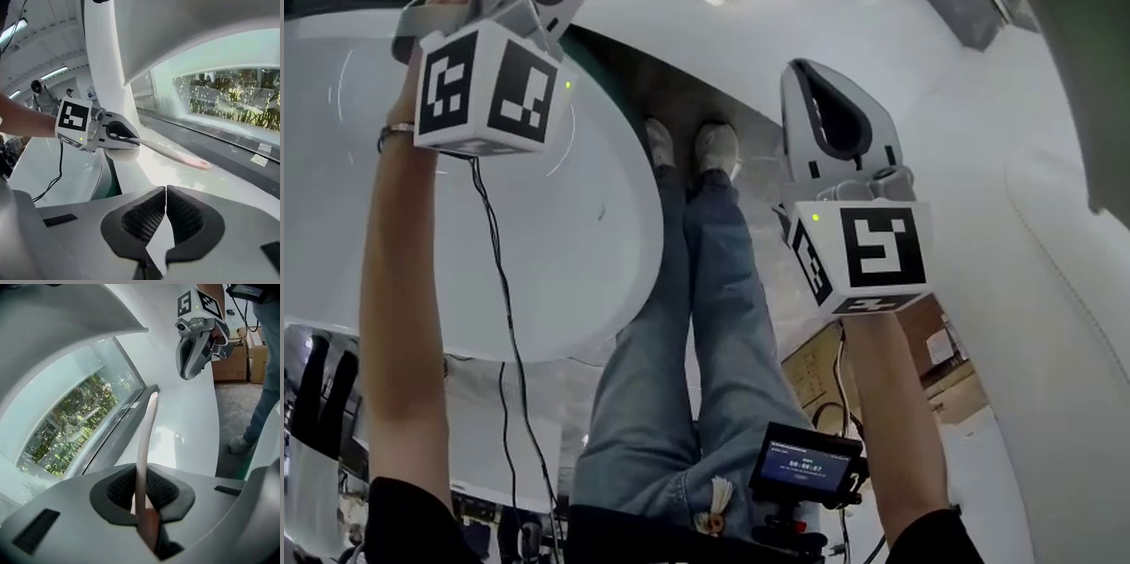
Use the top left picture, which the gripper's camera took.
Say the depth of pixel x=130, y=89. A rough figure will do.
About 0.60 meters.
Compare pixel x=123, y=154 with pixel x=189, y=131: which one is closer to the camera?
Pixel x=123, y=154.
How far into the scene is pixel x=84, y=61, counting from the camera? A rough figure will do.
About 3.65 meters.
Tell me: pixel x=76, y=110 or pixel x=126, y=112, which is nearer the camera?
Pixel x=76, y=110.
Based on this photo, what's the distance between pixel x=84, y=61 and pixel x=189, y=131? A rough figure will do.
About 5.38 meters.
Please tell me the depth of pixel x=165, y=226 as seen from the camera. A rough figure will do.
About 0.17 meters.
